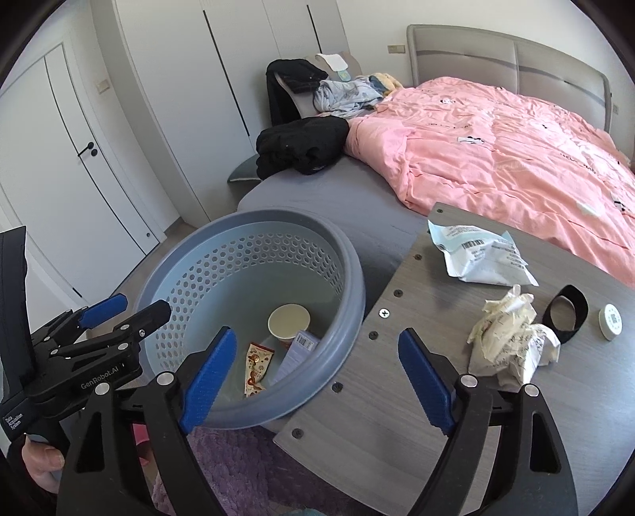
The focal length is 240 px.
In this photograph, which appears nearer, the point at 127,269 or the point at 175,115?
the point at 175,115

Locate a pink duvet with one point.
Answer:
[516,158]

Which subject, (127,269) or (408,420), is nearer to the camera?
(408,420)

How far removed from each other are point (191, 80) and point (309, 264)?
4.412ft

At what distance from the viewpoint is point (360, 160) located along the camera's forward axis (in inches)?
26.57

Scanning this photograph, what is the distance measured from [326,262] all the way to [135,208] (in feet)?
5.83

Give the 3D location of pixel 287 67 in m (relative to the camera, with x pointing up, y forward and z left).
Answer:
(1.203, 1.109, 0.185)

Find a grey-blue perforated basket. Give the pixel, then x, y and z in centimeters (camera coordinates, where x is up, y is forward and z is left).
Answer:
(345, 278), at (-1.0, 20.4, -2.3)

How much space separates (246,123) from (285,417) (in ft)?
5.26

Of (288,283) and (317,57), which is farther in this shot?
(317,57)

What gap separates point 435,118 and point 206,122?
118.8 cm

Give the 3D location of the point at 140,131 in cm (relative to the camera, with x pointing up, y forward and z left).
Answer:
(83.7, 104.0, 110.2)

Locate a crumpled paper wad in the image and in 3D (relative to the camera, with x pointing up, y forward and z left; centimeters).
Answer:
[512,341], at (-5.0, 11.8, -12.9)

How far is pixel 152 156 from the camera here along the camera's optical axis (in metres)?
1.19

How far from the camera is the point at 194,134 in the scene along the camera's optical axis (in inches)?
42.87

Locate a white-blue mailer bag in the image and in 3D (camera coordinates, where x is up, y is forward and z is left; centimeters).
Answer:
(480, 254), at (1.0, 17.4, -13.8)

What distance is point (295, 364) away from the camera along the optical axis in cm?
34.7

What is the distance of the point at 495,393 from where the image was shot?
6.3 centimetres

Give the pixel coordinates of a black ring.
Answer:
(566, 314)

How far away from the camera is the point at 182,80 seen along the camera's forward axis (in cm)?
86.8

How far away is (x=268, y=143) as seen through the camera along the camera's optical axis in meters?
0.71

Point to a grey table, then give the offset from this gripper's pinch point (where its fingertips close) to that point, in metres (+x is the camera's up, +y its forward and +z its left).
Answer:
(397,377), offset (-0.046, 0.031, -0.057)

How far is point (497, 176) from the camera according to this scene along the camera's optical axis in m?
0.46
